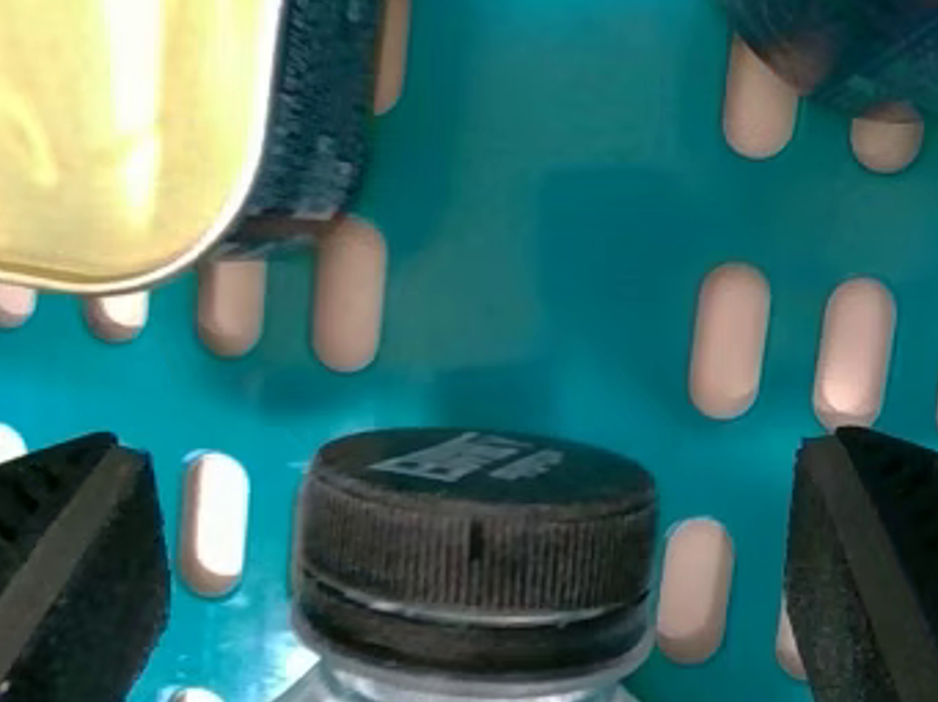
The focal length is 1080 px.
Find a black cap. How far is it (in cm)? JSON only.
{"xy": [455, 549], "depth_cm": 10.4}
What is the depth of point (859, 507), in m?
0.106
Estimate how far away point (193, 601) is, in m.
0.167
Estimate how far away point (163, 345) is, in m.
0.162
